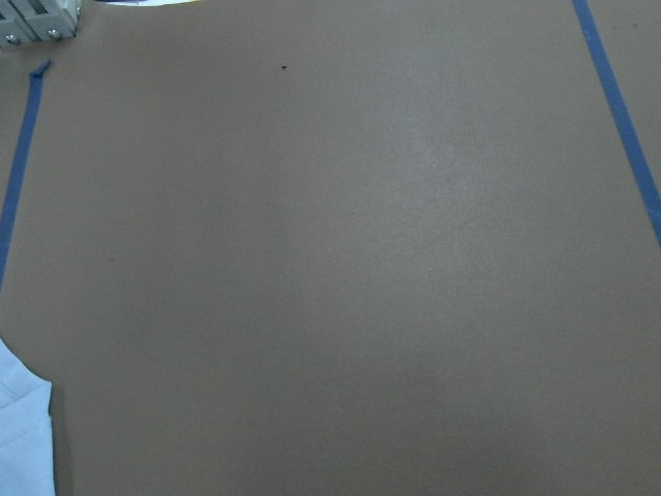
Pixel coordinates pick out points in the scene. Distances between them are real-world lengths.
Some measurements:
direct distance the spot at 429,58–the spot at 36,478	35 cm
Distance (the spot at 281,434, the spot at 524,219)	18 cm
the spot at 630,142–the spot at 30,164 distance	40 cm
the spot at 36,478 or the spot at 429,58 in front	the spot at 36,478
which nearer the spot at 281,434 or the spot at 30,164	the spot at 281,434
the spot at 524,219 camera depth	28 cm
